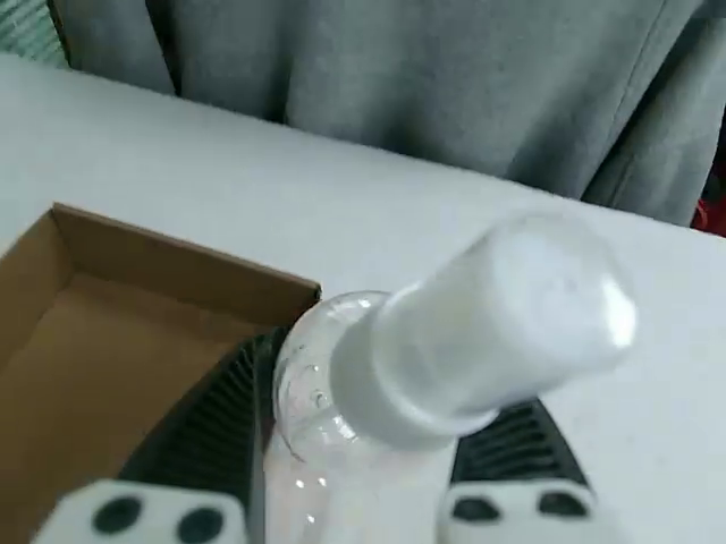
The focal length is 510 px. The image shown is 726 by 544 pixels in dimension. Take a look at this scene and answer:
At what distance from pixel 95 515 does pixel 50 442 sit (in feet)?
0.74

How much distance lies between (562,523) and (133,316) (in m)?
0.28

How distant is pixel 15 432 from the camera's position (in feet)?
0.83

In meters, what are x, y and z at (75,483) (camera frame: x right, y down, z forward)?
(-0.142, 0.100, 0.243)

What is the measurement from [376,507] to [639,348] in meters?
0.20

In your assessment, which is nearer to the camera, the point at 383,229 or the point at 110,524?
the point at 110,524

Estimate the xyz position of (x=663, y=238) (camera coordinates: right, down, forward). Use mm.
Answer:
(229, -27, 408)

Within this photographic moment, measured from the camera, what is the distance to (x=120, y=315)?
0.30 m

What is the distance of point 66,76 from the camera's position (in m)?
0.43

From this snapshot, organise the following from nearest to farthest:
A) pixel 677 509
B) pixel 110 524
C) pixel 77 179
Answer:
pixel 110 524
pixel 677 509
pixel 77 179

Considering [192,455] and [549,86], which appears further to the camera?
[549,86]

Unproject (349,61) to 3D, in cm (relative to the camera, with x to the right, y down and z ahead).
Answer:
(-1.7, -15.1, 36.8)

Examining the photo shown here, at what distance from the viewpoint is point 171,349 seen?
293 millimetres

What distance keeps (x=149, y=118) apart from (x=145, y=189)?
0.269ft

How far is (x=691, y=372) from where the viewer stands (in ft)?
1.09

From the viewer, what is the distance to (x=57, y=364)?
27.8cm

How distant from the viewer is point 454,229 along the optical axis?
385 millimetres

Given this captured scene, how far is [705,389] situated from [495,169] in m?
0.22

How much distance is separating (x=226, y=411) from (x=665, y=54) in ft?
1.27

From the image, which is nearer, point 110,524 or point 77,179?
point 110,524

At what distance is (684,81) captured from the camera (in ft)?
1.22

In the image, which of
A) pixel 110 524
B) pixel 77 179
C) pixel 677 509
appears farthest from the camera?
pixel 77 179

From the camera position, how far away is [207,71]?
0.41 m
